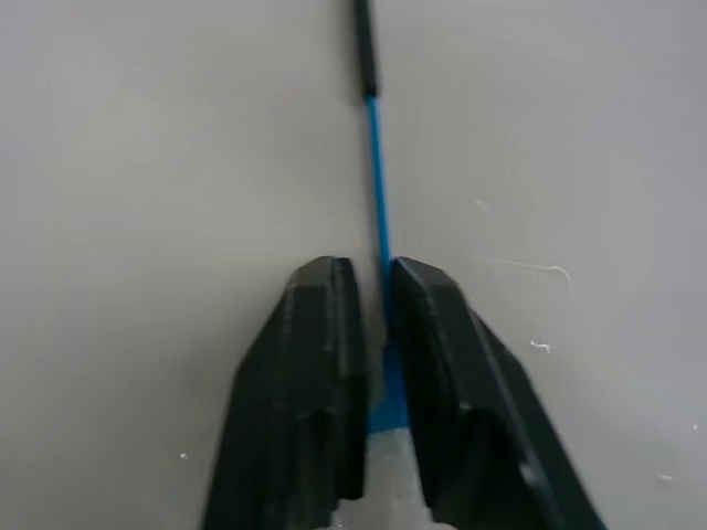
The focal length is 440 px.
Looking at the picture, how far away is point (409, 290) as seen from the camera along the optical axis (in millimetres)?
79

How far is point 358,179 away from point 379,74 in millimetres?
29

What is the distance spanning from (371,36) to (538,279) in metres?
0.071

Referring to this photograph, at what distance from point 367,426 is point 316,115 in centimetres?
7.1

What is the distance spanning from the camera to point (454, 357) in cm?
6.3

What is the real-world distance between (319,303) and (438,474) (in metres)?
0.032

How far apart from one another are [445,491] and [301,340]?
0.032 m

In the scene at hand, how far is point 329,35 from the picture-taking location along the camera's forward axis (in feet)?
0.344

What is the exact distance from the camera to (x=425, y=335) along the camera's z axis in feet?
0.228

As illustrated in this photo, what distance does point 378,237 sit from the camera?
10.0 centimetres

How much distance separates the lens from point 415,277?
0.080 m

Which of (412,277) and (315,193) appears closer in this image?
(412,277)

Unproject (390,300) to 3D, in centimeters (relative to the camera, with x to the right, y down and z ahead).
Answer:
(0.8, 0.8, 9.4)

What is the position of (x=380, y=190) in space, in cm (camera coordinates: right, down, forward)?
(0.7, -1.7, 10.1)

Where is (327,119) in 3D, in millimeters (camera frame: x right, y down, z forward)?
(-6, -35, 103)

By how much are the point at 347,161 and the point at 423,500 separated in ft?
0.235

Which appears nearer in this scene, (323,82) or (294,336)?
(294,336)

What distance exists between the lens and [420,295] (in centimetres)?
7.5

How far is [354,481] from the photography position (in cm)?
7.0

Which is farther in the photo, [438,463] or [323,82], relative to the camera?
[323,82]

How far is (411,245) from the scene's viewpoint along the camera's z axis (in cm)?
10.3
